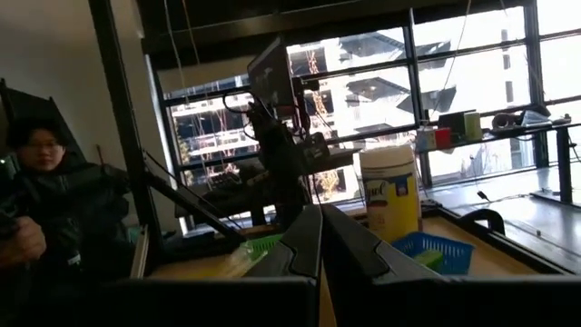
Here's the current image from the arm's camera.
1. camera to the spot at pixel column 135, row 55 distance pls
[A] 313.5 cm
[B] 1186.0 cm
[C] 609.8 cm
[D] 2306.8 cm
[A] 313.5 cm
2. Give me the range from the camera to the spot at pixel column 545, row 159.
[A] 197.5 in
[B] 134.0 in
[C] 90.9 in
[B] 134.0 in
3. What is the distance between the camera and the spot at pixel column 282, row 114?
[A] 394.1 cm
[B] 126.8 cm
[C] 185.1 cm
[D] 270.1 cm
[B] 126.8 cm
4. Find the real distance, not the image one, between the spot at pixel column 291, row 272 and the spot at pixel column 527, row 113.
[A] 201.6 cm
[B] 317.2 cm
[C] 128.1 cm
[B] 317.2 cm
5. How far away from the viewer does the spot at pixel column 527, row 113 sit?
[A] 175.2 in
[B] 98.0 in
[B] 98.0 in
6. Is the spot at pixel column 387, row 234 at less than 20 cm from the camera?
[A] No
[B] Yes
[A] No
